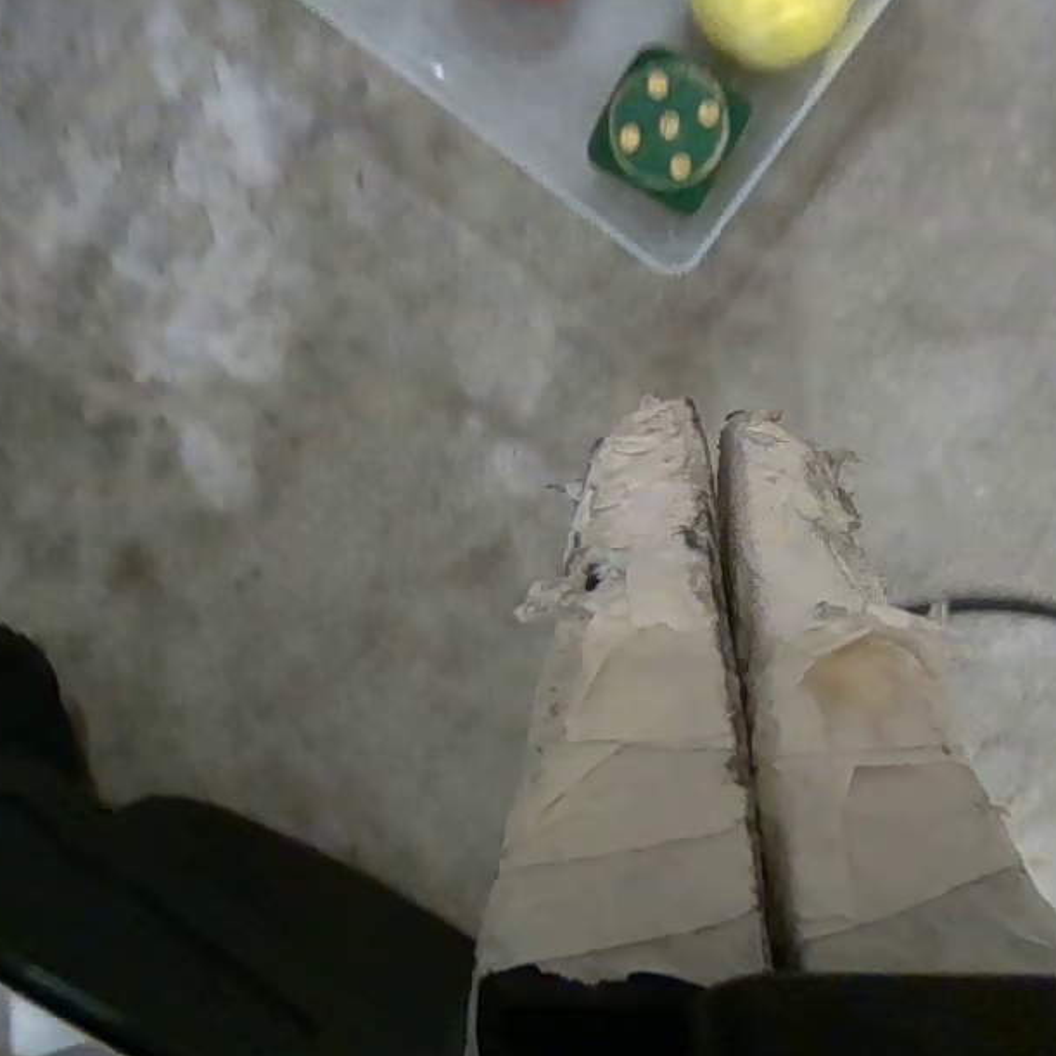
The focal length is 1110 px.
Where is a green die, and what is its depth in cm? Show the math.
Position in the image: (669, 130)
Endpoints: (634, 187), (702, 64)
Apparent span = sqrt((702 - 634)^2 + (187 - 64)^2) = 141 px
True span ≈ 5.0 cm
Distance = focal length * true span / apparent span = 1110 * 5.0 / 141 = 39.4 cm
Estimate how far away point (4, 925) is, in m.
0.30
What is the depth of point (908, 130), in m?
0.46
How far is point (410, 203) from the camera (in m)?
0.47
